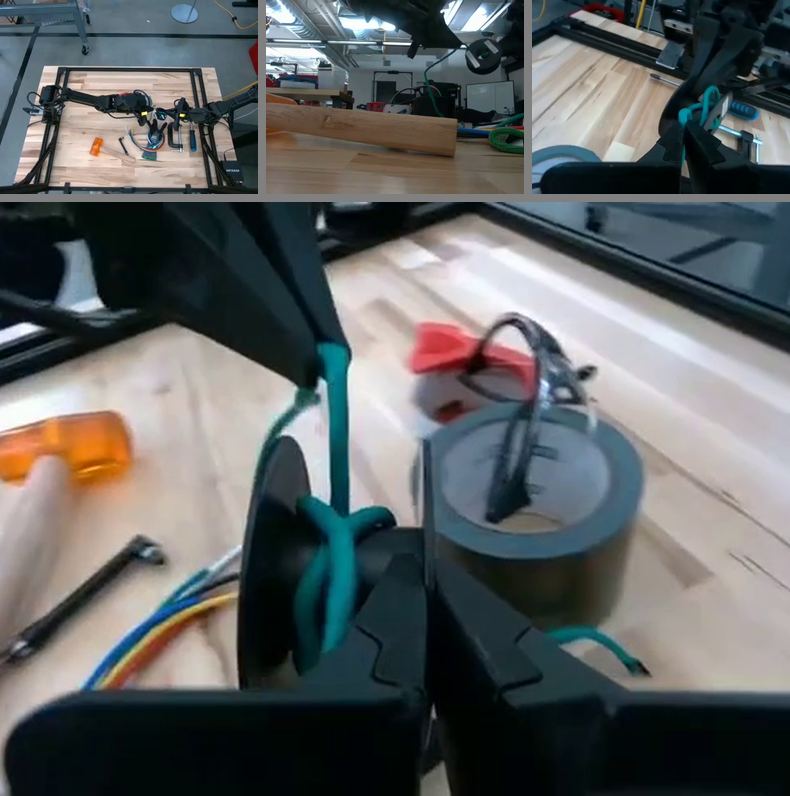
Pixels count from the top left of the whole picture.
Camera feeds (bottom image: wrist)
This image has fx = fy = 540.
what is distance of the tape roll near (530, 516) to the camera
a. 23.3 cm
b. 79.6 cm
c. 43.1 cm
a
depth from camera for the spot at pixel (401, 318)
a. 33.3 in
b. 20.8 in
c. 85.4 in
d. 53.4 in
b
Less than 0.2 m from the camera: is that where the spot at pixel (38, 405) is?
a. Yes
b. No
b
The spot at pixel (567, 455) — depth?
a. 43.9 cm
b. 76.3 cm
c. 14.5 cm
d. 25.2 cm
d
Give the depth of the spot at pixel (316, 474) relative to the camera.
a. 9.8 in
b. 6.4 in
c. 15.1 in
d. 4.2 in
c
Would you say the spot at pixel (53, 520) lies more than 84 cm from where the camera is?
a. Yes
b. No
b
